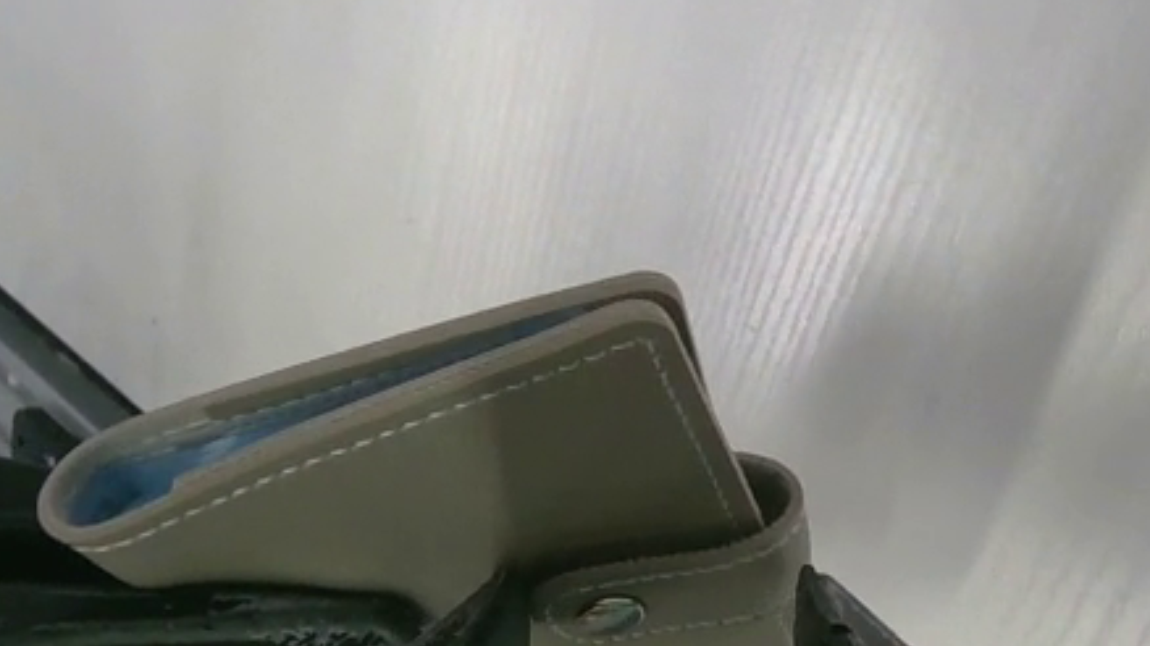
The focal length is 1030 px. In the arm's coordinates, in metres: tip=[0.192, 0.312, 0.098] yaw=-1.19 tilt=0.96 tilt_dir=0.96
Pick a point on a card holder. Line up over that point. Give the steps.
Card holder: pixel (539, 434)
Spot straight below the gripper: (662, 594)
Offset right in the image ~ 0.007 m, ignoring height (the point only appears left of the landing spot because of the viewpoint)
Offset up in the image ~ 0.025 m
Image right, in the arm's axes = (cos(yaw), sin(yaw)) = (cos(-1.19), sin(-1.19)) = (0.372, -0.928)
Image up, in the arm's axes = (-sin(yaw), cos(yaw)) = (0.928, 0.372)
Move = offset right * image right + offset up * image up = 0.007 * (0.372, -0.928) + 0.025 * (0.928, 0.372) = (0.026, 0.003) m
New position = tip + move = (0.192, 0.312) + (0.026, 0.003) = (0.218, 0.315) m
Distance to move = sqrt(0.026**2 + 0.003**2) = 0.026 m
Lined up before the move (within 0.02 m)? 0.026 >= 0.02, so no
